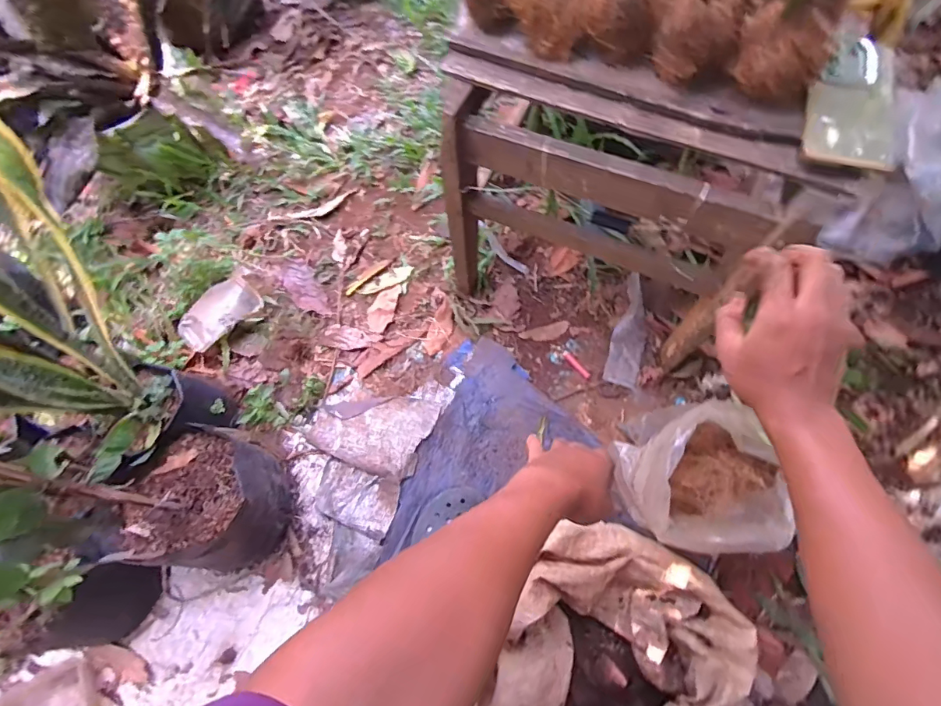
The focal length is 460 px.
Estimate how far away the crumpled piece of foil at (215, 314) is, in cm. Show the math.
Edges: (182, 340), (251, 286)
Real size ≈ 16.9 cm
Size in pixels = √((251 - 182)² + (340 - 286)²) = 88 px
Depth = focal length × real size / size in pixels = 460 × 16.9 / 88 = 88.3 cm
